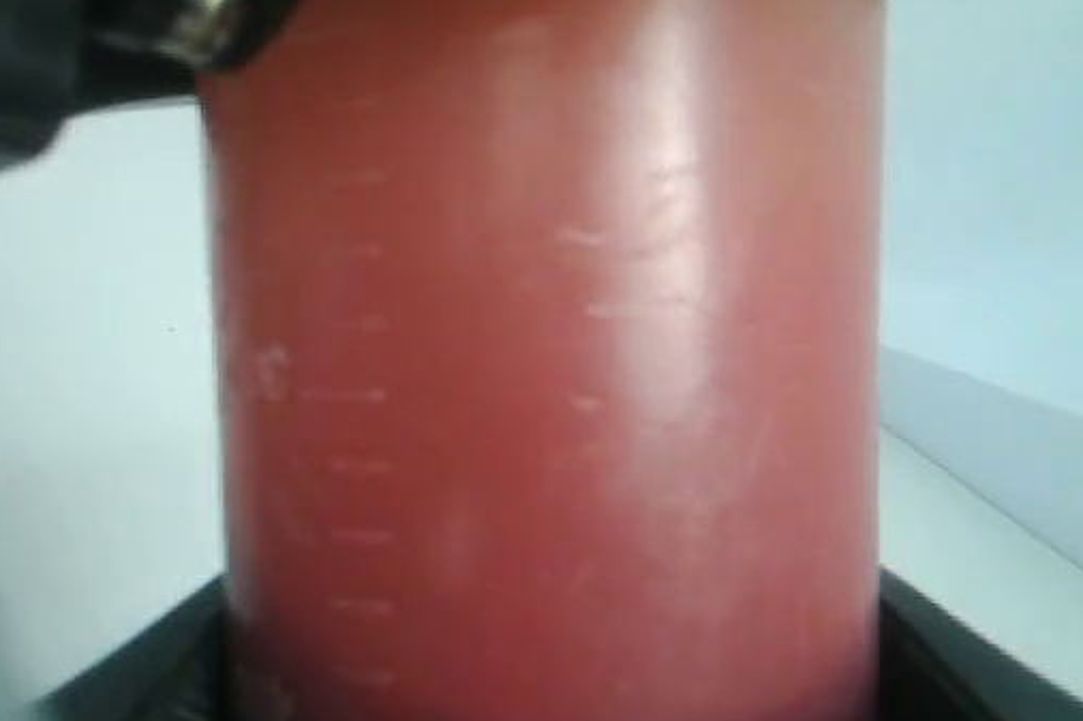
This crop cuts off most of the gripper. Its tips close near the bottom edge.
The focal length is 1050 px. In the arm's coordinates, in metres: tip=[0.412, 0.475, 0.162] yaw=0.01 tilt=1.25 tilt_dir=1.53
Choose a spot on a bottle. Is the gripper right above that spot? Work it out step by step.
Bottle: at (538, 458)
Spot straight below the gripper: (548, 693)
Error right in the picture ≈ -0.010 m
Error up in the picture ≈ -0.014 m, ignoring height (the point only appears above the landing spot because of the viewpoint)
Picture right, in the arm's axes = (cos(yaw), sin(yaw)) = (cos(0.01), sin(0.01)) = (1.000, 0.010)
Picture up, in the arm's axes = (-sin(yaw), cos(yaw)) = (-0.010, 1.000)
Move = error right * picture right + error up * picture up = -0.010 * (1.000, 0.010) + (-0.014) * (-0.010, 1.000) = (-0.010, -0.014) m
Target = tip + move = (0.412, 0.475) + (-0.010, -0.014) = (0.402, 0.461) m
Length of the move = sqrt((-0.010)^2 + (-0.014)^2) = 0.017 m
Lined up (within 0.02 m)? 0.017 < 0.02, so yes
